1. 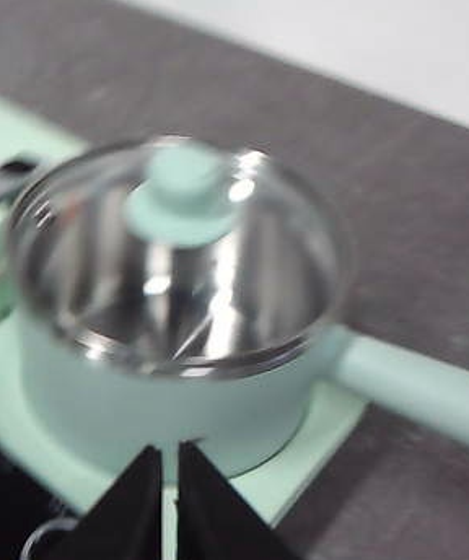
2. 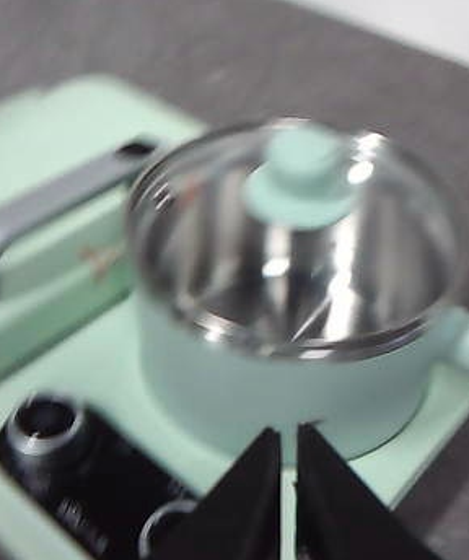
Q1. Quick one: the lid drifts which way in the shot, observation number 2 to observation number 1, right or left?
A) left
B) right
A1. A)

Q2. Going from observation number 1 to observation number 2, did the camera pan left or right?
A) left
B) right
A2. A)

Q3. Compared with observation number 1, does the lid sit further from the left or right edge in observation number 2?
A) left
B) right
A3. A)

